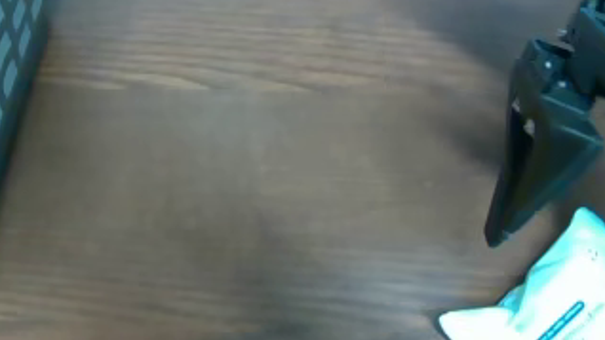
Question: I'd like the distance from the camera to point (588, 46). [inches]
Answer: 9.5 in

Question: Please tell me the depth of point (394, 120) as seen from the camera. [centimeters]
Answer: 44.4 cm

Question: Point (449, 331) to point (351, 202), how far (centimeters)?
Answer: 10.2 cm

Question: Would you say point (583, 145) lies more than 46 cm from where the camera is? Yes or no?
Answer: No

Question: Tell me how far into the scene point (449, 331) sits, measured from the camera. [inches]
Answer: 13.5 in

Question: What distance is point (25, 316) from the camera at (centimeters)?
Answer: 33.7 cm

